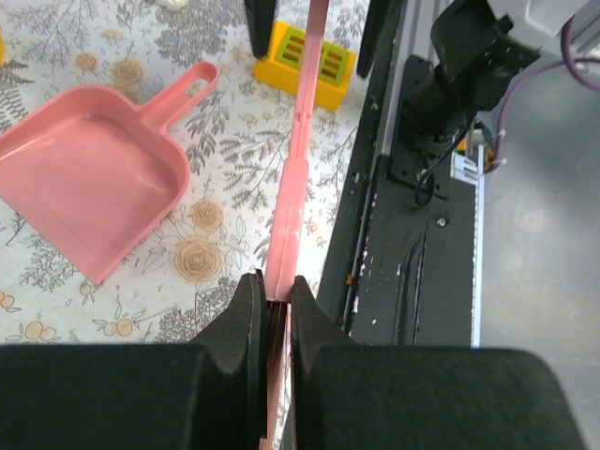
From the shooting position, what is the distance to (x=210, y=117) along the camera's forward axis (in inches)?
15.69

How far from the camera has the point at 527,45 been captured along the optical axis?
345mm

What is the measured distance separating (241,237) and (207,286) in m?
0.054

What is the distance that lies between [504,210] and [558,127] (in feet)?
0.634

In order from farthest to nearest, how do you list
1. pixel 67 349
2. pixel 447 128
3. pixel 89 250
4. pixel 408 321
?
pixel 447 128 > pixel 408 321 > pixel 89 250 > pixel 67 349

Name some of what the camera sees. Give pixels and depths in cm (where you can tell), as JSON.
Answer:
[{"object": "pink dustpan", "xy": [91, 169], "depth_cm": 33.9}, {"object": "yellow holed block", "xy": [329, 92], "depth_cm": 42.8}, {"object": "pink brush", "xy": [301, 122]}]

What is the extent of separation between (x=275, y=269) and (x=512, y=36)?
329mm

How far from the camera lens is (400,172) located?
435 mm

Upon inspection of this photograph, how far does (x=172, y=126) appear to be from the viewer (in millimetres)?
382

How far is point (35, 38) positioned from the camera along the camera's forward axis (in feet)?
1.230

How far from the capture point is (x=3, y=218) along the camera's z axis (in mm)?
302

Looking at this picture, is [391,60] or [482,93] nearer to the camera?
[482,93]

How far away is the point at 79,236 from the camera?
1.026ft

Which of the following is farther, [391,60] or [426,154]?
[391,60]

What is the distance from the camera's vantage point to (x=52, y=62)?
1.216 ft

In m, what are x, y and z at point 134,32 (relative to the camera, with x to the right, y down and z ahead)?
(-0.173, -0.201, 0.414)

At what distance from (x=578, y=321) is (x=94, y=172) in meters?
0.502

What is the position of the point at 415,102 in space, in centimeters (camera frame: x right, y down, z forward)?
(12.7, -13.5, 45.1)
